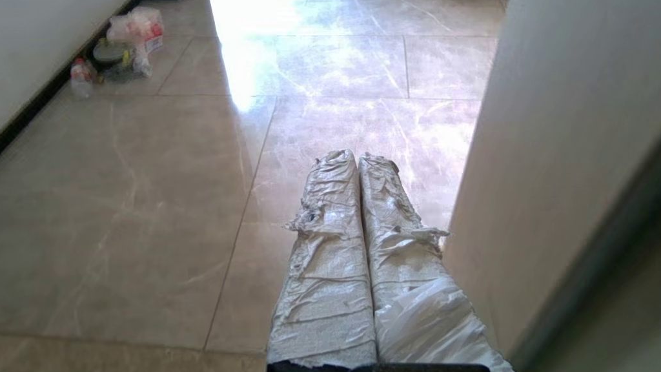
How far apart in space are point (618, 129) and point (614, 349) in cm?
8.9

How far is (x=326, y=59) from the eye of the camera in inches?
58.29

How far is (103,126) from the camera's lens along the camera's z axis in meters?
1.25

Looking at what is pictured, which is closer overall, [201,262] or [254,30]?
[201,262]

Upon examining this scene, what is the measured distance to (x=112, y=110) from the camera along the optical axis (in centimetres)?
130.4

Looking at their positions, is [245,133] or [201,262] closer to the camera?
[201,262]

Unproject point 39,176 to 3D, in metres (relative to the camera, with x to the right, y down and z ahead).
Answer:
(-0.785, -0.025, 1.098)

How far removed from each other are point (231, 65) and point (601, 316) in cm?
146.0

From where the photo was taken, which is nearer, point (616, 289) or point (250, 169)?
point (616, 289)

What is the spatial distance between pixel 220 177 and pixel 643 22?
39.77 inches

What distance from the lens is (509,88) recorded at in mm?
275

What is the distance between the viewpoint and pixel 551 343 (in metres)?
0.21

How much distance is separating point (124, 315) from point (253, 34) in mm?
1187

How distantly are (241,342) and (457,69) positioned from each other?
1.10m

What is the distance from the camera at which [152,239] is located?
93.7 cm

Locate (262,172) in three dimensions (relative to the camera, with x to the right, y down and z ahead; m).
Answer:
(-0.178, -0.034, 1.080)

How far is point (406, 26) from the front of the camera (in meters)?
1.64

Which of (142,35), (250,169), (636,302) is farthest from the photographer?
(142,35)

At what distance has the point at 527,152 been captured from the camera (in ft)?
0.78

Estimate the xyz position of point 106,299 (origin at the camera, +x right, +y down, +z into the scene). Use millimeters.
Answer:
(-456, 231, 832)

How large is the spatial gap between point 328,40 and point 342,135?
22.34 inches

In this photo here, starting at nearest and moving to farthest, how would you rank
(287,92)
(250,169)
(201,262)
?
(201,262), (250,169), (287,92)

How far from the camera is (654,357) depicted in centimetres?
14.7
